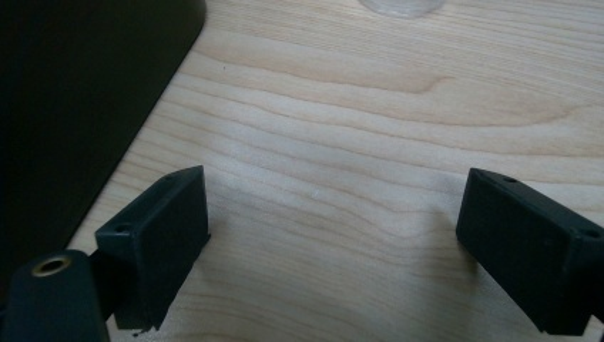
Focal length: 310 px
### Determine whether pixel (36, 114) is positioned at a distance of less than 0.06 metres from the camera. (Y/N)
N

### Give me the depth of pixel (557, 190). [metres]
Roughly 0.106 metres from the viewpoint.

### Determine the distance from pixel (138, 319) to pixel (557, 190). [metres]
approx 0.132 metres

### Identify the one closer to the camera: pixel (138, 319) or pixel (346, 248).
It's pixel (138, 319).

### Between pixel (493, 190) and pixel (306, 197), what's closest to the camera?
Pixel (493, 190), by the look of it.

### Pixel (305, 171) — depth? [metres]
It's 0.111 metres away.

